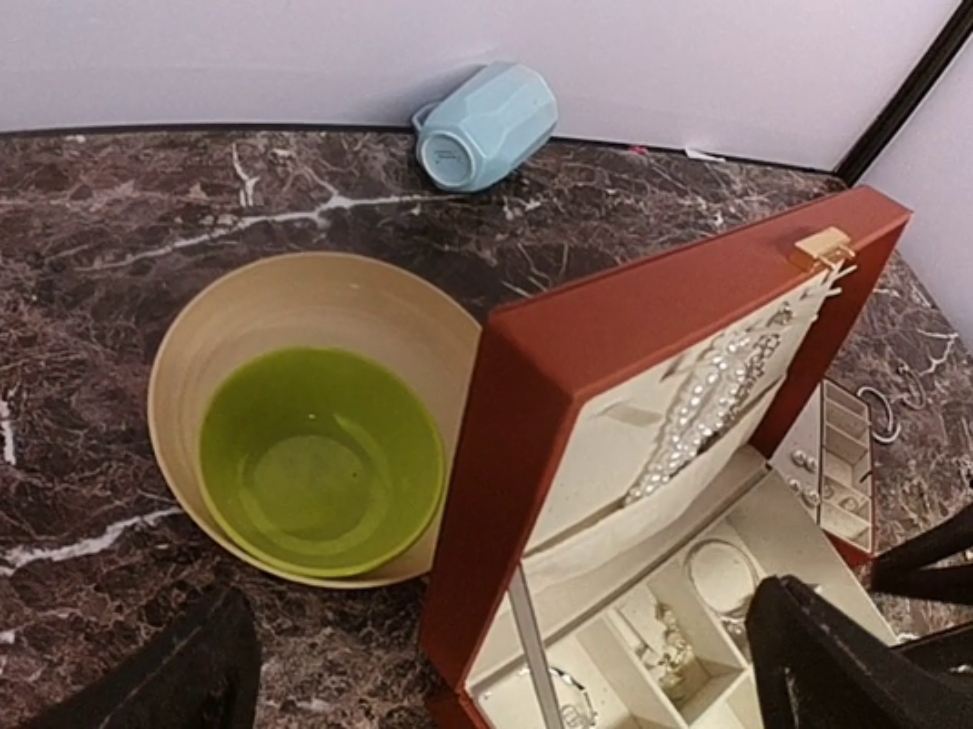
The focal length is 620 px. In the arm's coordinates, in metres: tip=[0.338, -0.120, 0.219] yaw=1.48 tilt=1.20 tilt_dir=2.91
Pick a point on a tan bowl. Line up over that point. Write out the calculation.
Tan bowl: at (364, 306)
Going straight down, the gripper lands at: (347, 709)
Gap right in the picture ≈ -0.019 m, ignoring height (the point only appears right of the landing spot because of the viewpoint)
Gap up in the picture ≈ 0.226 m
Picture right, in the arm's axes = (cos(yaw), sin(yaw)) = (cos(1.48), sin(1.48)) = (0.091, 0.996)
Picture up, in the arm's axes = (-sin(yaw), cos(yaw)) = (-0.996, 0.091)
Move = gap right × picture right + gap up × picture up = -0.019 × (0.091, 0.996) + 0.226 × (-0.996, 0.091) = (-0.227, 0.002) m
New position = tip + move = (0.338, -0.120) + (-0.227, 0.002) = (0.111, -0.118) m
Length of the move = √((-0.227)² + 0.002²) = 0.227 m
Lined up to begin with (within 0.02 m)? 0.227 ≥ 0.02, so no
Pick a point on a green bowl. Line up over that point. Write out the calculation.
Green bowl: at (322, 466)
Going straight down, the gripper lands at: (347, 709)
Gap right in the picture ≈ -0.026 m
Gap up in the picture ≈ 0.116 m
Picture right, in the arm's axes = (cos(yaw), sin(yaw)) = (cos(1.48), sin(1.48)) = (0.091, 0.996)
Picture up, in the arm's axes = (-sin(yaw), cos(yaw)) = (-0.996, 0.091)
Move = gap right × picture right + gap up × picture up = -0.026 × (0.091, 0.996) + 0.116 × (-0.996, 0.091) = (-0.118, -0.015) m
New position = tip + move = (0.338, -0.120) + (-0.118, -0.015) = (0.220, -0.135) m
Length of the move = √((-0.118)² + (-0.015)²) = 0.119 m
Lined up to begin with (within 0.02 m)? 0.119 ≥ 0.02, so no
